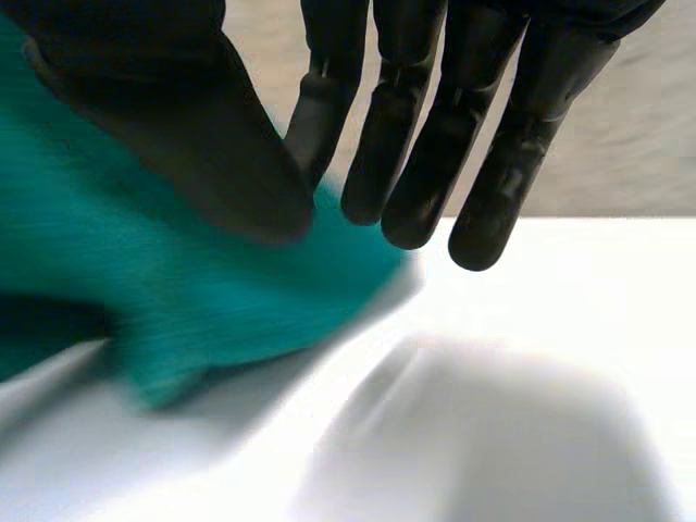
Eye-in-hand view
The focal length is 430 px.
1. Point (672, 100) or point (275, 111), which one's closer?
point (672, 100)
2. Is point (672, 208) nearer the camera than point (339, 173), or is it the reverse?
point (672, 208)
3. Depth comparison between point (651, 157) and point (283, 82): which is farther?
point (283, 82)
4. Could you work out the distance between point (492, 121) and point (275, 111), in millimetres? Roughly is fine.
335 mm
